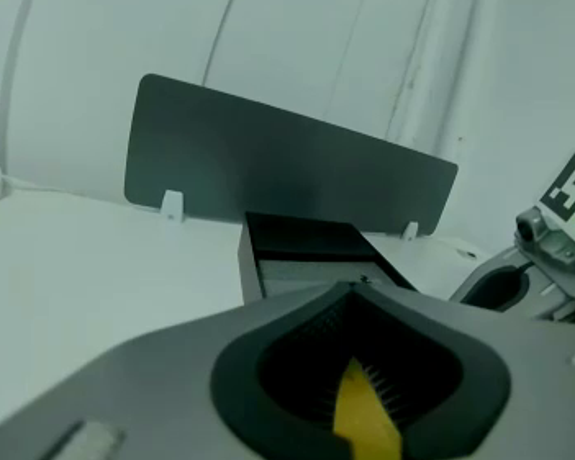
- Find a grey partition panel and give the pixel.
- (284, 159)
